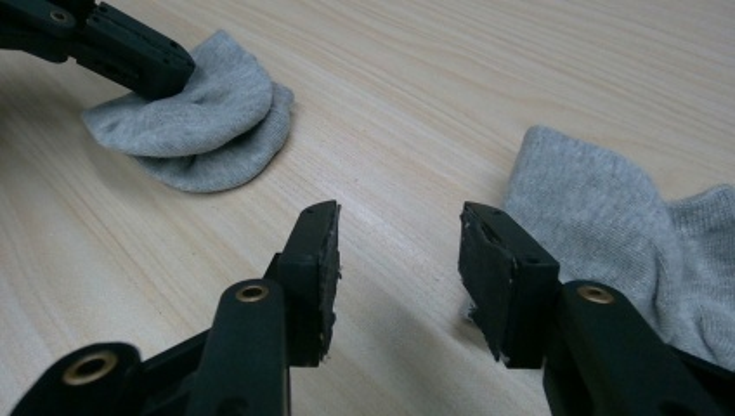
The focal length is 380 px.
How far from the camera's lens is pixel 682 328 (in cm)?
11.9

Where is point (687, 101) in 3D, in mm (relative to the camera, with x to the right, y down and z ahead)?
(164, -54, 191)

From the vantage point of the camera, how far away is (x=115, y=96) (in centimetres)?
19.7

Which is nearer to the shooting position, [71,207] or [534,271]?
[534,271]

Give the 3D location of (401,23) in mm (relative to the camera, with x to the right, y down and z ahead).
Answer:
(21, -114, 232)

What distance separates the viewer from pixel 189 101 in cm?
16.8

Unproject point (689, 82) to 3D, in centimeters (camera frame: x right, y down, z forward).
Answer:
(17.2, -6.7, 19.9)

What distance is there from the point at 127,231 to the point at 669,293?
18.8 centimetres

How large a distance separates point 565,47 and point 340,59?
0.430ft

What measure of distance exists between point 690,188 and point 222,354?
0.635 feet

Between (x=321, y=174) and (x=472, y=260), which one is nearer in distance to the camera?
(x=472, y=260)

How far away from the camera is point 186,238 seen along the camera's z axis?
0.148 m

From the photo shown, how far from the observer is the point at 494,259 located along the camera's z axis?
0.259ft

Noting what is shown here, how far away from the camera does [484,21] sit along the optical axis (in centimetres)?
23.3

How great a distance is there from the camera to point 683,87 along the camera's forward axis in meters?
0.197

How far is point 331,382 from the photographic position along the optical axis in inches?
4.68

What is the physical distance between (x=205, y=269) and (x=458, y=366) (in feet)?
0.316

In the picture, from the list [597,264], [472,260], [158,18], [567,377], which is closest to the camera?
[567,377]

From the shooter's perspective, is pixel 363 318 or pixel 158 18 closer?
pixel 363 318

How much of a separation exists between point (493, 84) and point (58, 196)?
0.212m

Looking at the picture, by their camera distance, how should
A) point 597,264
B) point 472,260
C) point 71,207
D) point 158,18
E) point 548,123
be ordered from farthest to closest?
1. point 158,18
2. point 548,123
3. point 71,207
4. point 597,264
5. point 472,260

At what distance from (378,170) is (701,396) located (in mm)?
131

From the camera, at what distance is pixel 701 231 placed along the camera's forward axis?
0.409ft
